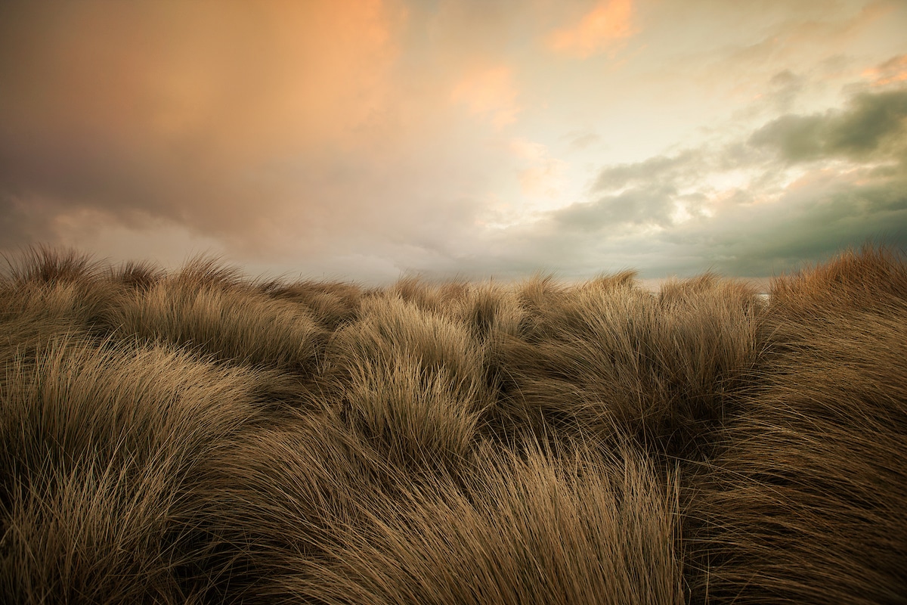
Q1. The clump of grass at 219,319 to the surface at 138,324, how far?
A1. about 1.6 ft

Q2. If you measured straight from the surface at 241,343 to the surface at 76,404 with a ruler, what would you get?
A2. about 4.1 ft

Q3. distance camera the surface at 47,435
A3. about 4.6 ft

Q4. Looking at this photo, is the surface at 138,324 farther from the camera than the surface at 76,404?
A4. yes

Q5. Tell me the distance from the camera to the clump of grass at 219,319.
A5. about 9.2 ft

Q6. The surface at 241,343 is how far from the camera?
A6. about 8.9 ft

